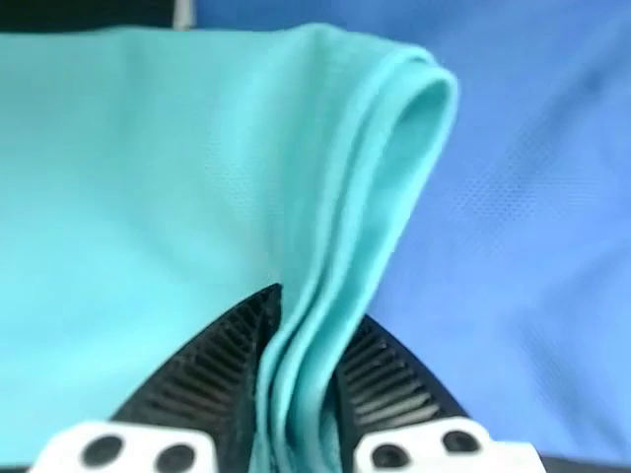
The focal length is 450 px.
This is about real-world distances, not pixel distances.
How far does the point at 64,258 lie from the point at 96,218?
1.8cm

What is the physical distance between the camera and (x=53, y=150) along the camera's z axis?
15.1 centimetres

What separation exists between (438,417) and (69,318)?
0.434 ft

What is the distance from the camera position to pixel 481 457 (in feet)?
0.250

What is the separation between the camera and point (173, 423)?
8.4 centimetres

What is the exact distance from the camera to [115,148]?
0.152m

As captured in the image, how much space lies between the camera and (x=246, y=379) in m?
0.096

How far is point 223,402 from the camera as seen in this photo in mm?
89

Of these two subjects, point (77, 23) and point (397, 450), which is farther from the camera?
point (77, 23)

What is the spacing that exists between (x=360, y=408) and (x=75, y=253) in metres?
0.117

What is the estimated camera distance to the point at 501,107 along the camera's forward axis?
0.491 ft

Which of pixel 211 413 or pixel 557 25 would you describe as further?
pixel 557 25

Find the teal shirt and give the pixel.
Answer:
(335, 256)

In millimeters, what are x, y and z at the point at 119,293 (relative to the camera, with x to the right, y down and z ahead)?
(-68, 22, 159)

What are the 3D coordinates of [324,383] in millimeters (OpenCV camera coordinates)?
(3, 35, 103)

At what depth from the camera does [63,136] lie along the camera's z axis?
0.151 m

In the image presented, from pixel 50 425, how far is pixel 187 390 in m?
0.109
